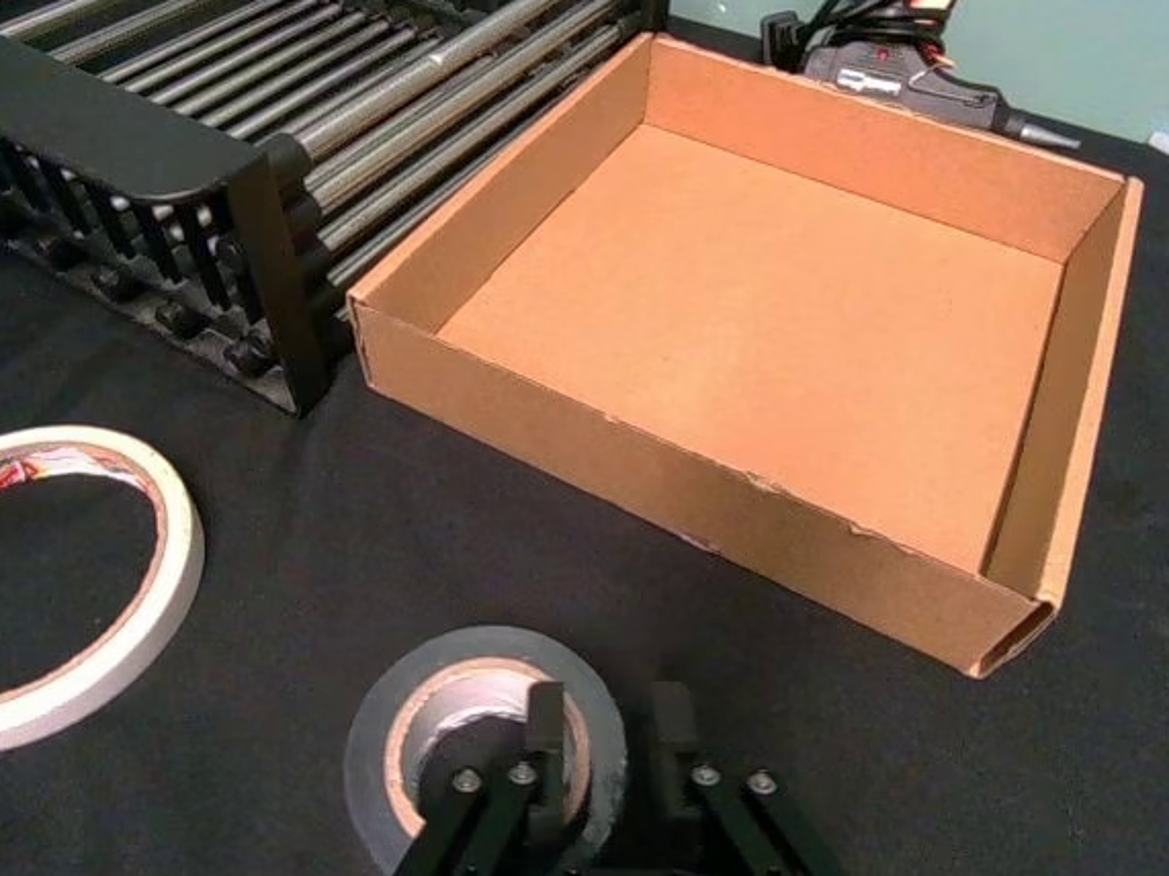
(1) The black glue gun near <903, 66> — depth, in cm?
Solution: It's 35.1 centimeters away.
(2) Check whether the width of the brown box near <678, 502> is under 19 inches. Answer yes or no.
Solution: yes
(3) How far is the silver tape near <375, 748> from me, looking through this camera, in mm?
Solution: I'd say 179 millimeters.
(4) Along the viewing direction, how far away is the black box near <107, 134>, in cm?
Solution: Estimated at 19.4 centimeters.
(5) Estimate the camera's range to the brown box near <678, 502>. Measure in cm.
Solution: That's 22.2 centimeters.
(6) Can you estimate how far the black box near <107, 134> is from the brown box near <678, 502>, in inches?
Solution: Somewhere around 6.7 inches.
